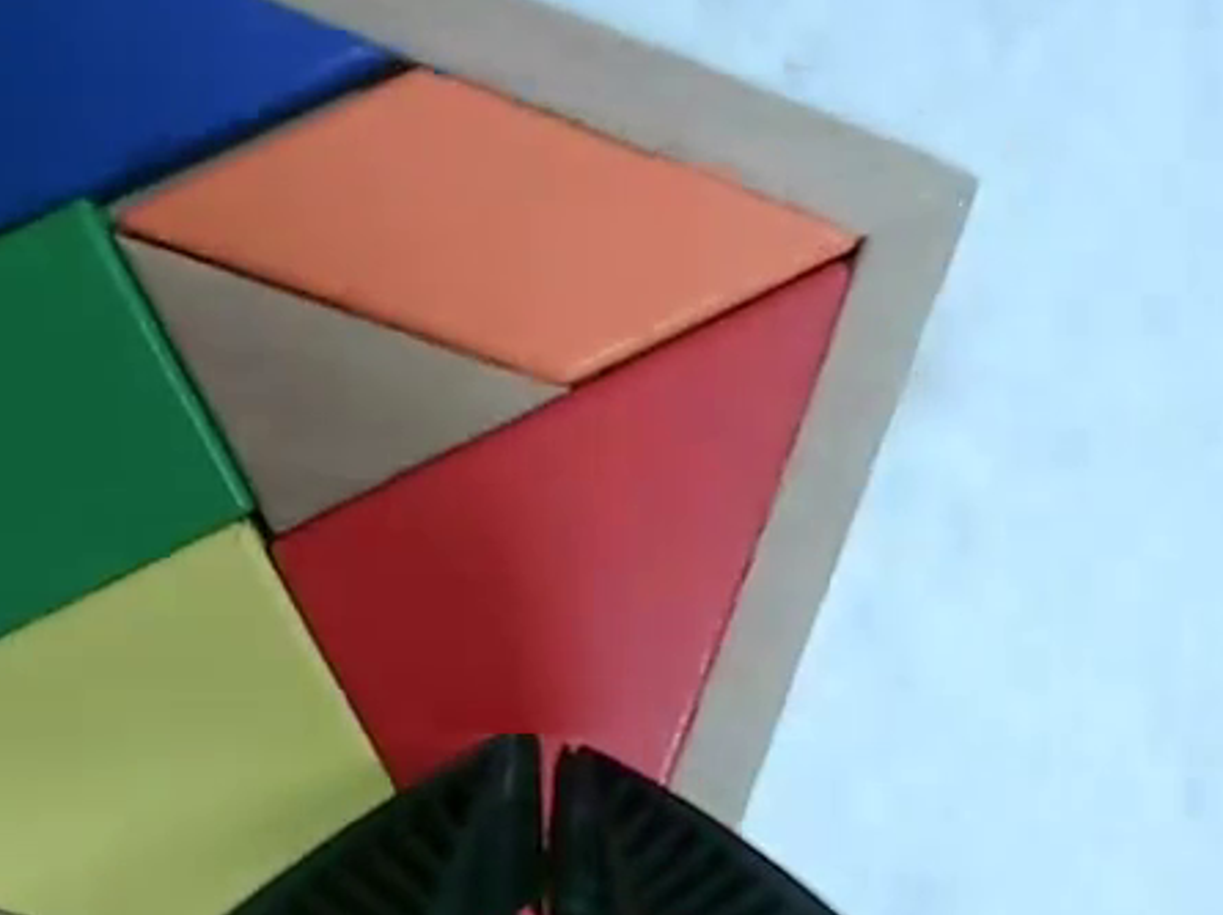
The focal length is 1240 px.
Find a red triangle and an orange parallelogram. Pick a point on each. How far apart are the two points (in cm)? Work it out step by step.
Red triangle: pixel (581, 561), depth ~ 13.6 cm
Orange parallelogram: pixel (487, 218), depth ~ 12.7 cm
Difference in the image plane ~ 3.6 cm
Depth difference = 13.6 - 12.7 = 0.9 cm
Total distance = sqrt(difference in the image plane**2 + depth difference**2) = sqrt(3.6**2 + 0.9**2) = 3.7 cm
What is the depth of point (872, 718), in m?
0.149
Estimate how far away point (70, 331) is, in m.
0.125
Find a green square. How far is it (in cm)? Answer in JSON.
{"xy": [4, 424], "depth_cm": 12.6}
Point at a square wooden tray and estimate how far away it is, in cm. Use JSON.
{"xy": [820, 493], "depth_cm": 13.7}
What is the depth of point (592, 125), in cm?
12.7
